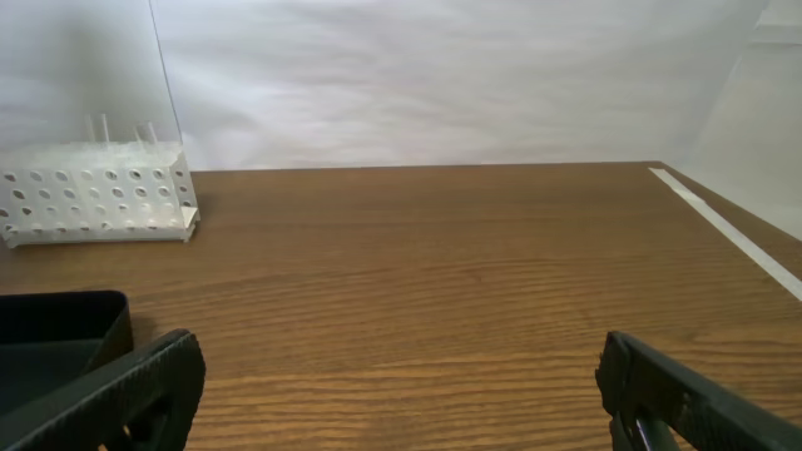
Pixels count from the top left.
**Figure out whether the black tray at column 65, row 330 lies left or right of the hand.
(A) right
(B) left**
(B)

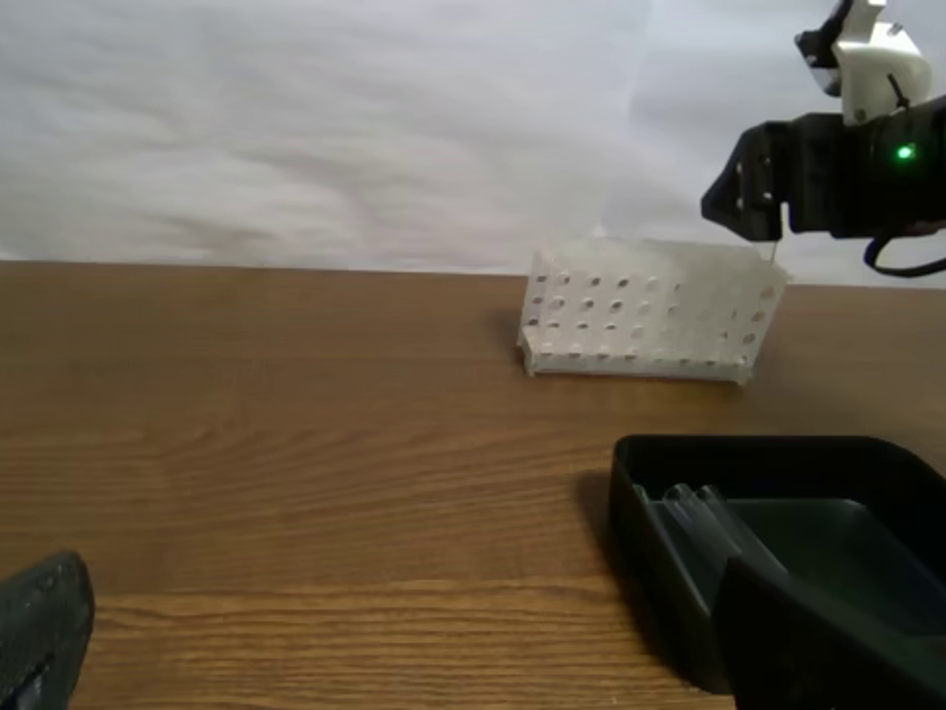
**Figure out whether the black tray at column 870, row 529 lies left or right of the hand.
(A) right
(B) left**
(A)

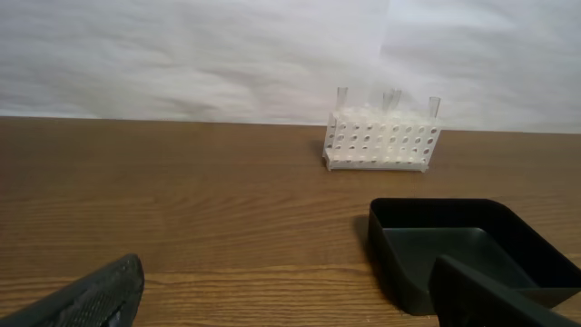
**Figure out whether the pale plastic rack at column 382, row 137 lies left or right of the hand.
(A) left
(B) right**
(B)

